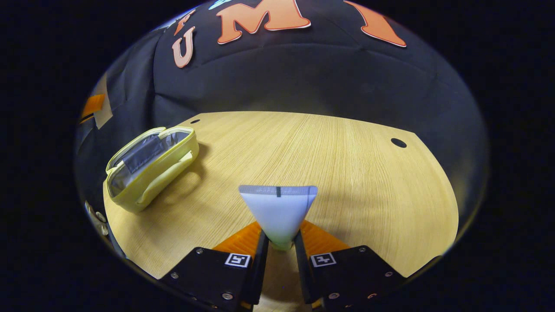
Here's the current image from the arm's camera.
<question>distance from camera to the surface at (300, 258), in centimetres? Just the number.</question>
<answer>7.3</answer>
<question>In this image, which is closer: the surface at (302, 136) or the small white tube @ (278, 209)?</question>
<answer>small white tube @ (278, 209)</answer>
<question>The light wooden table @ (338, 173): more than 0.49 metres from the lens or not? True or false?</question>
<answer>False.</answer>
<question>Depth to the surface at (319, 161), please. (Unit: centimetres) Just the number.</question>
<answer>27.8</answer>
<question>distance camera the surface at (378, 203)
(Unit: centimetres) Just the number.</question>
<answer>17.7</answer>
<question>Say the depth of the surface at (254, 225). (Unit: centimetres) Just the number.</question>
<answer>12.4</answer>
